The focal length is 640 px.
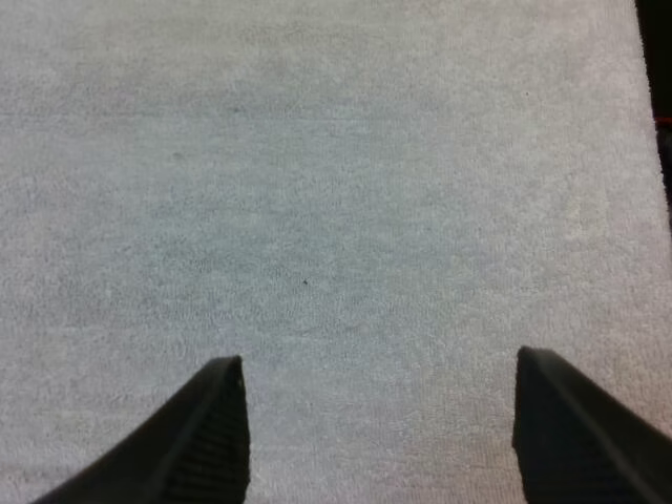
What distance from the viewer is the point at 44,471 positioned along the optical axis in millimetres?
362

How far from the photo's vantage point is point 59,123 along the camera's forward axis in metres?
0.47

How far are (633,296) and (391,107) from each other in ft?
0.69

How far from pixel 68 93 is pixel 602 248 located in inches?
15.68

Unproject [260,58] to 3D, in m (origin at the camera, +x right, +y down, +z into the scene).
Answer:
(-0.064, -0.157, 0.495)

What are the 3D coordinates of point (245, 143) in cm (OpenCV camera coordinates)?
(-7.1, -8.5, 46.0)

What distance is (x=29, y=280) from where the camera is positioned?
41.7 cm

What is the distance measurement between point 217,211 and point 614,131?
0.918 feet

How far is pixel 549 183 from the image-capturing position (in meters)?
0.43

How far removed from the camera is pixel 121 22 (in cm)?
51.9

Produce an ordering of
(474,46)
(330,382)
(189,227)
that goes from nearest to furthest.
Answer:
(330,382)
(189,227)
(474,46)

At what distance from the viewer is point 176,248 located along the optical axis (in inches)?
16.67

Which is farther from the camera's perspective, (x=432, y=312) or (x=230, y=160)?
(x=230, y=160)

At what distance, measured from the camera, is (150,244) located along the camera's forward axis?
42.6 centimetres

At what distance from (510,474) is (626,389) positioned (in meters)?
0.08

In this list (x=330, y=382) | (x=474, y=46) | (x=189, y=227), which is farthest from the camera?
(x=474, y=46)

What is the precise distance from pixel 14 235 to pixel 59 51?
0.17m

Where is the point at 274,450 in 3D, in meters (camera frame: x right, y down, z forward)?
(-0.039, 0.106, 0.361)

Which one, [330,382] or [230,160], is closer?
[330,382]

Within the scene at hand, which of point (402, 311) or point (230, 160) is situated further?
point (230, 160)

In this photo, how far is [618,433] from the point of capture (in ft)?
0.29

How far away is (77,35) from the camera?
1.689 ft
